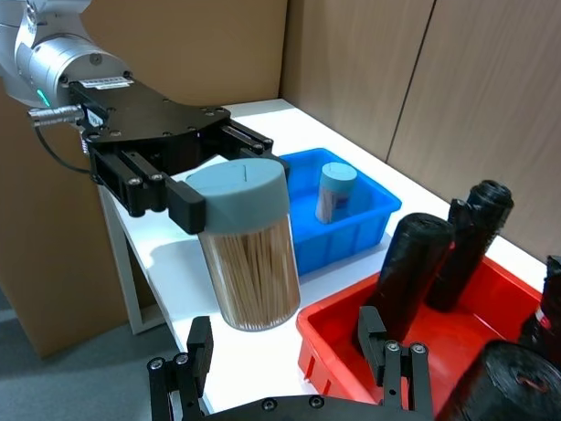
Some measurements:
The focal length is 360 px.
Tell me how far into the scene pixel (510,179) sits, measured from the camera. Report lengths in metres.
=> Roughly 0.539 m from the viewpoint.
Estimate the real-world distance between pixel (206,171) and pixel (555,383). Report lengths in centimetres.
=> Roughly 20.7 cm in a straight line.
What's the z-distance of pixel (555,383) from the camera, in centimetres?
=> Pixel (555,383) sits about 18.4 cm away.
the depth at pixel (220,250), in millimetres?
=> Around 165 mm.
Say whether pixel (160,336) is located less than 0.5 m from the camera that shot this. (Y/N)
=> N
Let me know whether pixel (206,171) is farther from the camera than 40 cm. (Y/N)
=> N
